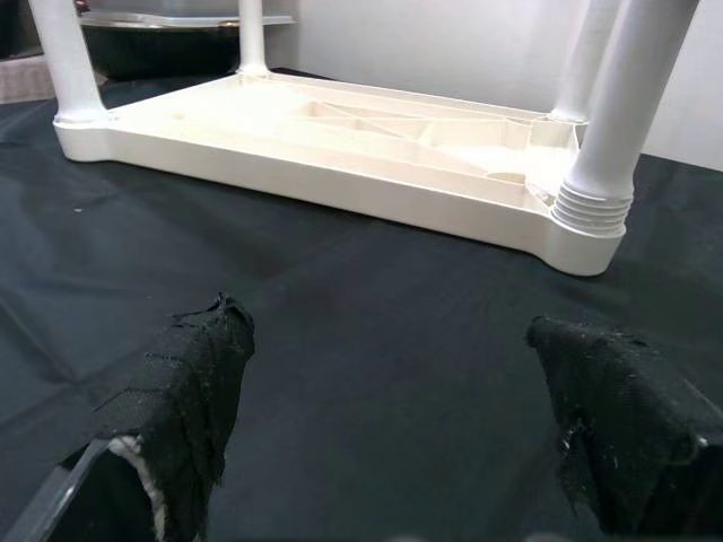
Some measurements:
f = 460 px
Between pixel (652, 522) and pixel (612, 60), the one more in the foreground is pixel (652, 522).
Measured from the camera, pixel (218, 145) is 40.8 centimetres away.
Measured in 3D, the distance from pixel (491, 194) to pixel (612, 60) is 12.3 centimetres.
Pixel (94, 325) lies at roughly 25.2 centimetres from the camera.
Of pixel (491, 194) and pixel (353, 331), the more remote from the camera is pixel (491, 194).
A straight line from pixel (353, 331) to pixel (652, 522) would be 20.5 centimetres long.
The range from the camera to pixel (705, 330) is 28.5 centimetres.
